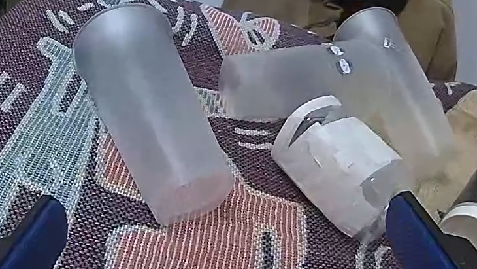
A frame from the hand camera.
Query: Sweeping your eyes right to left across the picture, which one do you see second, the white label at (x=346, y=170) or the frosted cup at (x=153, y=118)?
Result: the frosted cup
Query: Which way do you tap the white label at (x=346, y=170), right or left in this view, to open the gap between it and the frosted cup at (x=153, y=118)?
Result: right
Query: Compared with the white label at (x=346, y=170), does the frosted cup at (x=153, y=118) have more room between it and the photo's top edge?
Result: no
